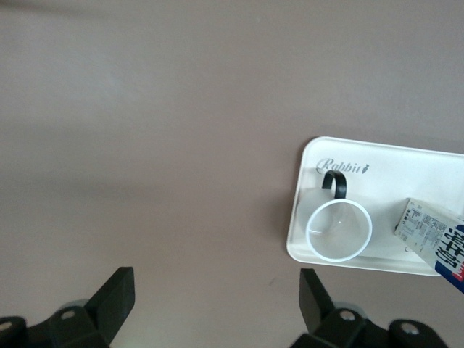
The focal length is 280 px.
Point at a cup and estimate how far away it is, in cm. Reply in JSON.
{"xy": [338, 226], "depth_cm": 48.5}
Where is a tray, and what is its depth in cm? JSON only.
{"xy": [386, 175], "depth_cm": 47.0}
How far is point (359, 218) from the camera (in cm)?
42.3
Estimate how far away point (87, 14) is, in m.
0.416
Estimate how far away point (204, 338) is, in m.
0.539
